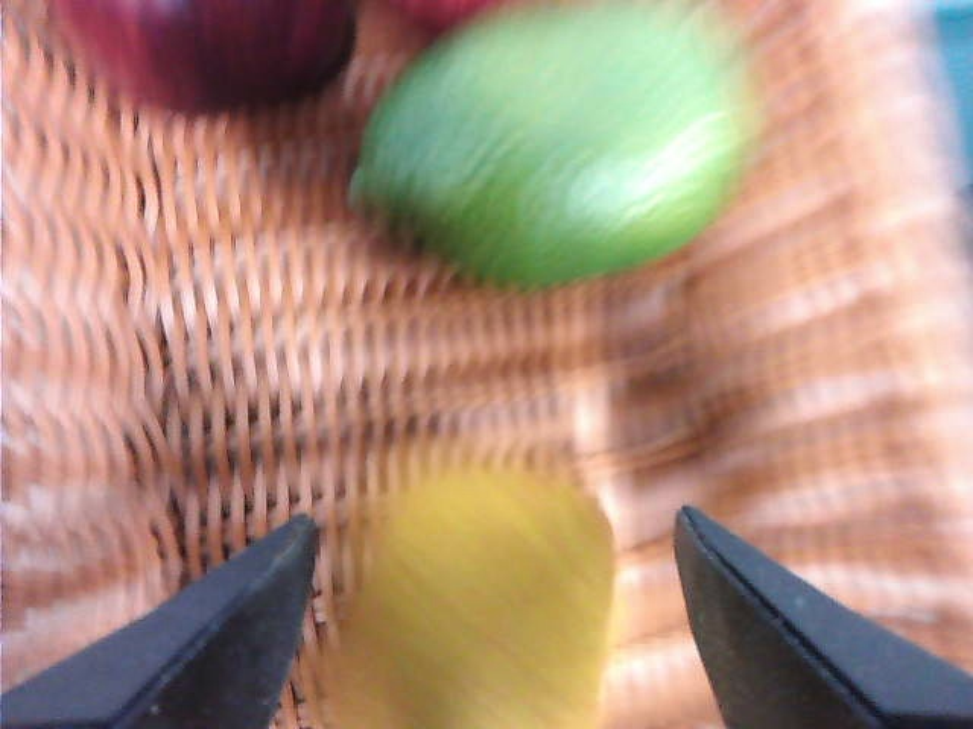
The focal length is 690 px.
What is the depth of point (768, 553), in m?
0.160
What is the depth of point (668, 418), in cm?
17.2
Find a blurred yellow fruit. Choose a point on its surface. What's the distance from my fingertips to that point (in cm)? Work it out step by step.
Where the fingertips would meet: pixel (503, 531), depth: about 12.3 cm
Blurred yellow fruit: pixel (479, 600), depth: about 11.6 cm
Ahead = object depth - fingertip depth = 11.6 - 12.3 = -0.7 cm
Right of the fingertips: about -0.4 cm
Down from the fingertips: about 1.0 cm
Distance = sqrt(ahead^2 + right^2 + down^2) = sqrt((-0.7)^2 + (-0.4)^2 + 1.0^2) = 1.3 cm
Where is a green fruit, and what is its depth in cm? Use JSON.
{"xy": [555, 145], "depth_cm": 12.6}
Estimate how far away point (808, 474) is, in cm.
14.9
